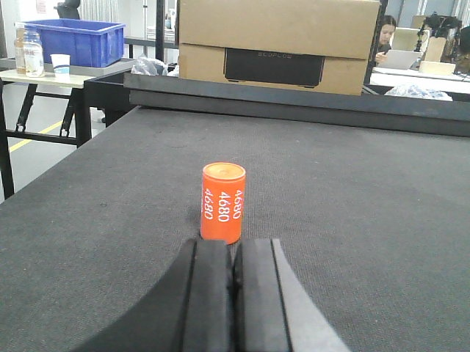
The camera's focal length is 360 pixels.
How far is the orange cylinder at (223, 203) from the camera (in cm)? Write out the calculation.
True size: about 4.5 cm
Edges: (201, 202), (243, 204)
Size in pixels = sqrt((243 - 201)^2 + (204 - 202)^2) = 42 px
Distance = focal length * true size / size in pixels = 360 * 4.5 / 42 = 38.6 cm
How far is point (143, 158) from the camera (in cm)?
61.5
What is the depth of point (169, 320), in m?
0.074
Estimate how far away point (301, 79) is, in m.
0.913
